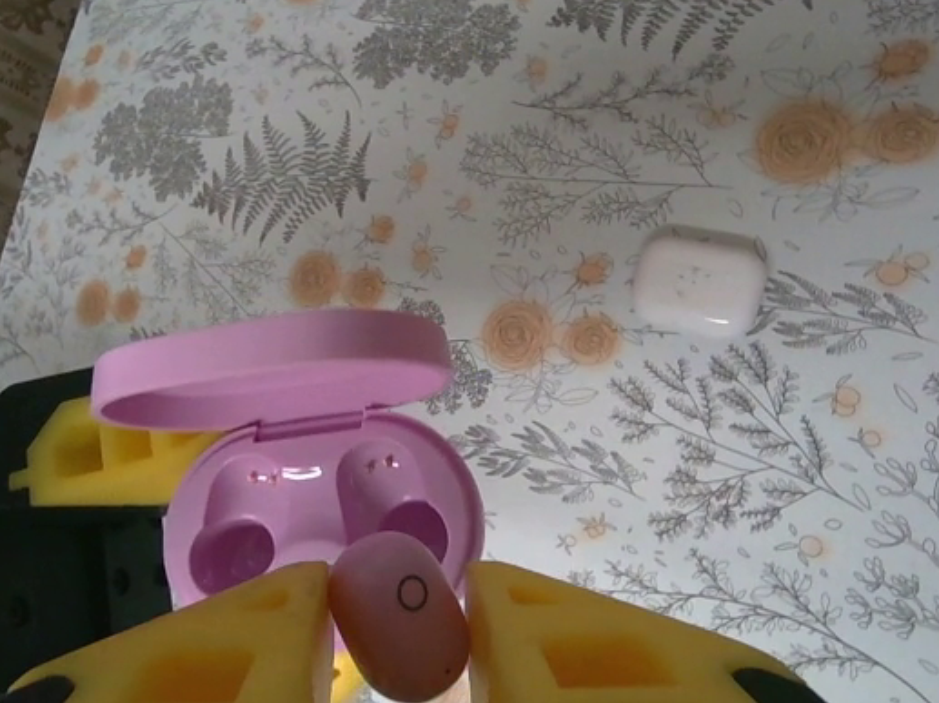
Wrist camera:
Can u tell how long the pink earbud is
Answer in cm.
2.1 cm
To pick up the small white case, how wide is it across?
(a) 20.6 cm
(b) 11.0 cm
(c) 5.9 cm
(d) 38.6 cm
c
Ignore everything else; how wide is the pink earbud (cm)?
1.5 cm
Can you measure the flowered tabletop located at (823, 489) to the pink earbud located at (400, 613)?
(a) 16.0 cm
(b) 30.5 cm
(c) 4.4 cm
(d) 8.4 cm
b
